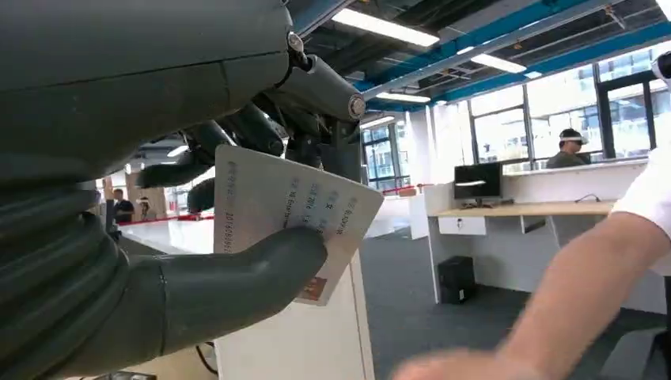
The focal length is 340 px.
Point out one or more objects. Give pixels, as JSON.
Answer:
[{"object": "pale printed card", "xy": [289, 218]}]

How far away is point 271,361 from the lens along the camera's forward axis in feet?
1.348
